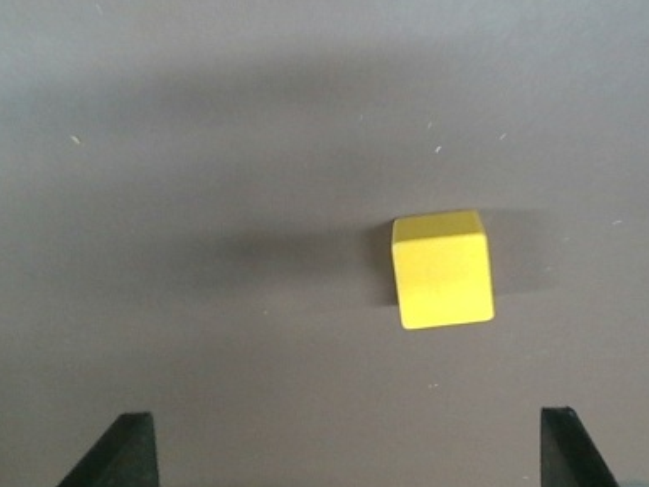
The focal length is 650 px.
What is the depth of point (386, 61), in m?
0.375
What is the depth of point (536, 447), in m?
0.429
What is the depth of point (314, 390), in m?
0.425
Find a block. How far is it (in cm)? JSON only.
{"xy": [442, 270], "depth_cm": 35.6}
